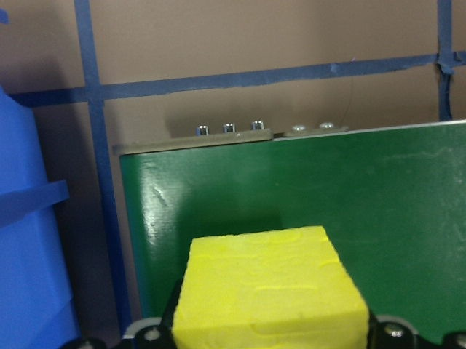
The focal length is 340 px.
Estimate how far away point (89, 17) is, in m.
0.231
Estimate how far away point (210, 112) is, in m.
0.240
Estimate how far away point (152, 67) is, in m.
0.236
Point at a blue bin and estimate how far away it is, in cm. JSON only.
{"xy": [38, 316], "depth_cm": 20.6}
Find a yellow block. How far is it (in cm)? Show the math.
Location: (277, 290)
Opposite edges: (182, 287), (355, 287)
Span in the image = 355 - 182 = 173 px
True span ≈ 6.4 cm
Distance from the camera = focal length · true span / span in the image = 340 · 6.4 / 173 = 12.6 cm
